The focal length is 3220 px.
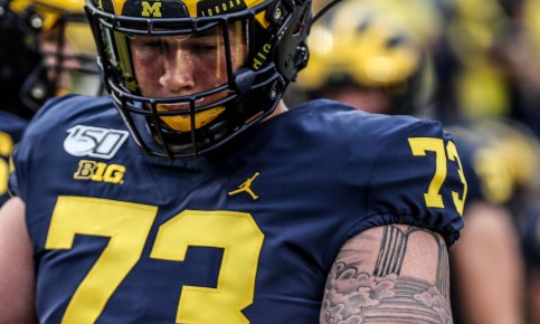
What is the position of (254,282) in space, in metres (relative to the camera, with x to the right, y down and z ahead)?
(-0.03, 0.21, 5.62)

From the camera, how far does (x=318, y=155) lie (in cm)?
575

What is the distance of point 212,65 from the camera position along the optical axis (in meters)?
5.92

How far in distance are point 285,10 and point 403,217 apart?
61 cm

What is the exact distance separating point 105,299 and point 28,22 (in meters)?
1.99

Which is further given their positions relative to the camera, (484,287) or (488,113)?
(488,113)

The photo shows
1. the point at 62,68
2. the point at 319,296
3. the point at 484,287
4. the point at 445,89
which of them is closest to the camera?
the point at 319,296

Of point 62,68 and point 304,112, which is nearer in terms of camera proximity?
point 304,112

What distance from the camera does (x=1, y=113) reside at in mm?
7556

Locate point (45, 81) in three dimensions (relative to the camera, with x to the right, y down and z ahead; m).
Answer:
(-0.55, -0.20, 7.84)

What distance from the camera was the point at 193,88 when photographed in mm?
5903

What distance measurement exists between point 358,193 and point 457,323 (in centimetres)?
666

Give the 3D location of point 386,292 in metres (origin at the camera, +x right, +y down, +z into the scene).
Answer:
(0.20, 0.22, 5.50)

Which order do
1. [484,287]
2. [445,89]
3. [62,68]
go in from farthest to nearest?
1. [445,89]
2. [484,287]
3. [62,68]

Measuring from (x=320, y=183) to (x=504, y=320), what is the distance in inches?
217

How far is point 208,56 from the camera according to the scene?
5.92 m

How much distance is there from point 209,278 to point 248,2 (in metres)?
0.55

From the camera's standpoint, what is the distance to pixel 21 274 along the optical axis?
20.3ft

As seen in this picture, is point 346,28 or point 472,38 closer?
point 346,28

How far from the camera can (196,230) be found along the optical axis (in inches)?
227

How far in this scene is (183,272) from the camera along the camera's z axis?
225 inches

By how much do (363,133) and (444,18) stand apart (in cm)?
2168

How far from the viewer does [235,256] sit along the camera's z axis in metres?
5.67
